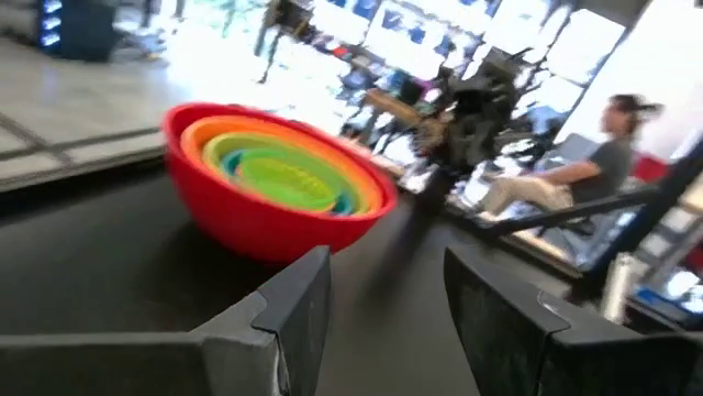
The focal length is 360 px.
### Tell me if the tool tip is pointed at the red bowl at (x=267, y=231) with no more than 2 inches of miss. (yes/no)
no

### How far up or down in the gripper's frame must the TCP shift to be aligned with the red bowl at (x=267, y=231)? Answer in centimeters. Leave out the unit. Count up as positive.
-8

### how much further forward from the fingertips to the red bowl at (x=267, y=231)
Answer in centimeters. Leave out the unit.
20

